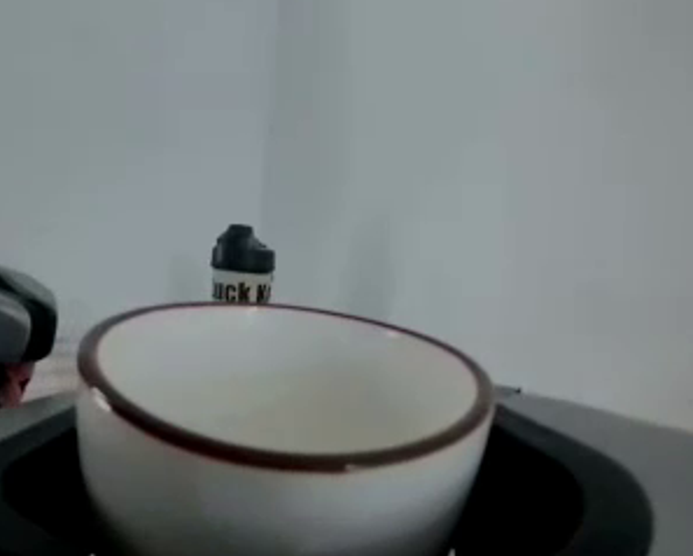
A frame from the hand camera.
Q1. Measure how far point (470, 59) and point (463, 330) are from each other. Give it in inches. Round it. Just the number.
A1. 15

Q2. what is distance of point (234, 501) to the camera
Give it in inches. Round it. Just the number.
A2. 2

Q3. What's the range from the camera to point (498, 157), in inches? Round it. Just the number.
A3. 18

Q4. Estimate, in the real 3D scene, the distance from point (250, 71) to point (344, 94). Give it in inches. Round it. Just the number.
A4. 11

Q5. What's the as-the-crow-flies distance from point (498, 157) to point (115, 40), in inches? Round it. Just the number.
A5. 28

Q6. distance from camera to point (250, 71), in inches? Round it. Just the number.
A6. 29

